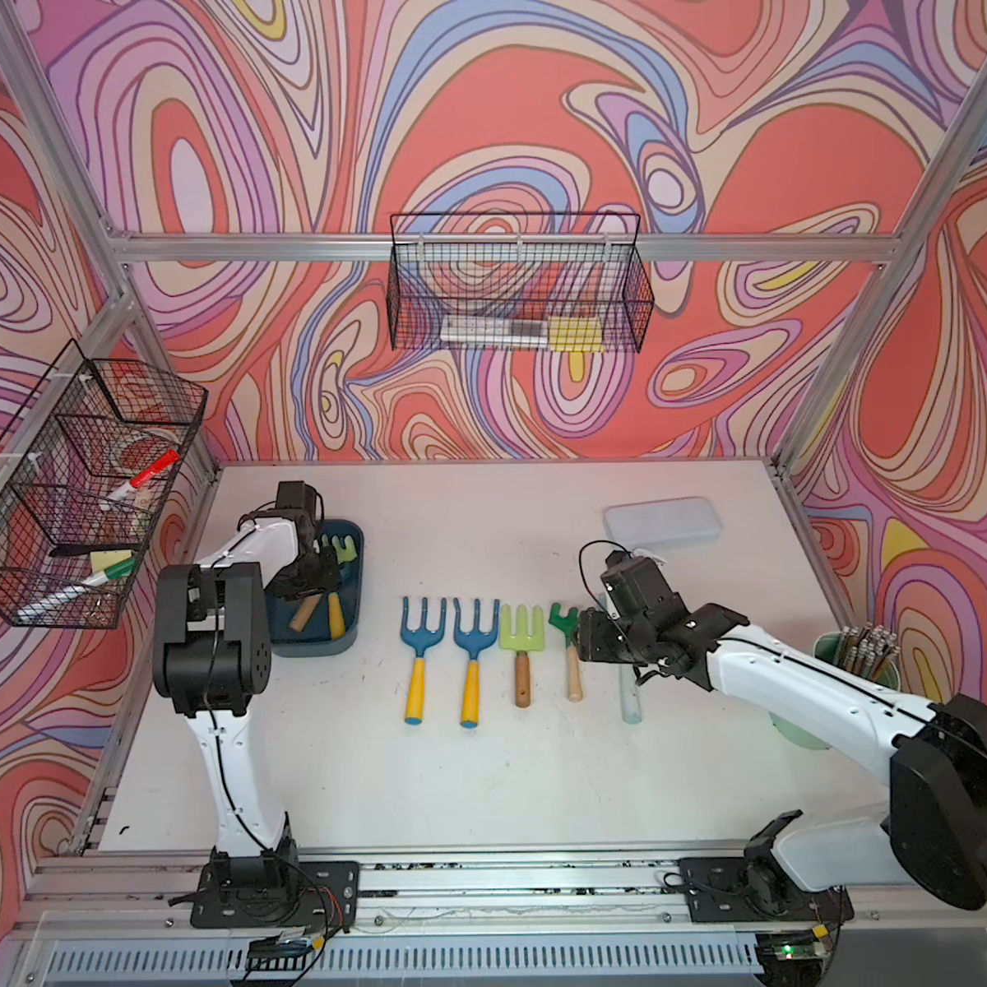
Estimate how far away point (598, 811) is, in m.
0.820
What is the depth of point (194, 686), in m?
0.552
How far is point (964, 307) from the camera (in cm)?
81.7
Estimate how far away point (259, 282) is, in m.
0.973
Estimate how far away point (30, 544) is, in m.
0.725
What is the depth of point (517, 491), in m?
1.264
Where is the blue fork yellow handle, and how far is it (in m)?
(474, 640), 0.977 m
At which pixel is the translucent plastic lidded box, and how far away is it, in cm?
(656, 521), 110.6 cm
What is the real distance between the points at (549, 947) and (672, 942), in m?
0.147
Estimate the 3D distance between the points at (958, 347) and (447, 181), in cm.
74.6
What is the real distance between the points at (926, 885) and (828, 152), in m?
0.889
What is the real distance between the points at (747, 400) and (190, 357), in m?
1.035
